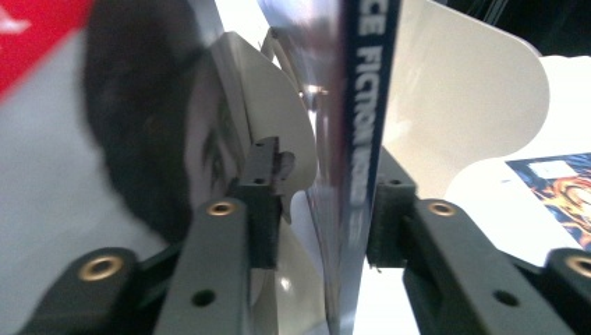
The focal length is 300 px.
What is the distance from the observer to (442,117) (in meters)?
0.23

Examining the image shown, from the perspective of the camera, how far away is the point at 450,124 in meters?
0.22

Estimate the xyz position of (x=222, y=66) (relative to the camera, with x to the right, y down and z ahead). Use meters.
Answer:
(-0.042, -0.058, 0.173)

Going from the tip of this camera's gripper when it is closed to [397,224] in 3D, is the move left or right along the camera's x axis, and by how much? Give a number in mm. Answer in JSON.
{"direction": "right", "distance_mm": 18}

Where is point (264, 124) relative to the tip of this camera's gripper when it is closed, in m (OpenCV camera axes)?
(-0.031, -0.031, 0.098)

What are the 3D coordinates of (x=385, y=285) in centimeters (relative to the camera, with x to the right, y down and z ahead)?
(7.3, 9.6, 24.5)

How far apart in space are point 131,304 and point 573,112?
0.56 meters

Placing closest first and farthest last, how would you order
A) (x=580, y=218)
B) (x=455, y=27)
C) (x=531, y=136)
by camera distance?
(x=531, y=136) < (x=455, y=27) < (x=580, y=218)

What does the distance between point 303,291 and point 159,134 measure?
0.595 feet

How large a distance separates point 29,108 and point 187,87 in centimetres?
7.1

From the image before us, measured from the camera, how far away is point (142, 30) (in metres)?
0.10

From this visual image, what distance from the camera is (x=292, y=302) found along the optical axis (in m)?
0.23

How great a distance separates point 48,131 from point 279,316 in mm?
204

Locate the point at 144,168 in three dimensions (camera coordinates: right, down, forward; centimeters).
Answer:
(-4.2, 0.0, 8.5)

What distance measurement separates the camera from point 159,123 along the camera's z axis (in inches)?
3.79

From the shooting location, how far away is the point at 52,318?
0.05 m

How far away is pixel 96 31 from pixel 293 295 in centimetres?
21.0

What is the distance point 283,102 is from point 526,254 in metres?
0.25

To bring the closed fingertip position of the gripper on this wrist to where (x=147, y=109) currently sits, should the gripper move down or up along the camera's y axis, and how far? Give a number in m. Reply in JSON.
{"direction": "up", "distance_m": 0.019}

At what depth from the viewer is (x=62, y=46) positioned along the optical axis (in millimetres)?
63

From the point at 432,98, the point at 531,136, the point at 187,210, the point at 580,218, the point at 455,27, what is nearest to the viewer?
the point at 187,210

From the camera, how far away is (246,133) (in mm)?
203

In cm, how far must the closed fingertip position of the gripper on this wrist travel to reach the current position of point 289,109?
9.0

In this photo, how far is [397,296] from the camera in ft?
0.78

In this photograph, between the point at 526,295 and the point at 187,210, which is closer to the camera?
the point at 526,295

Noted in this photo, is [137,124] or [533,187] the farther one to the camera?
[533,187]

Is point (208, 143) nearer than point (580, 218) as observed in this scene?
Yes
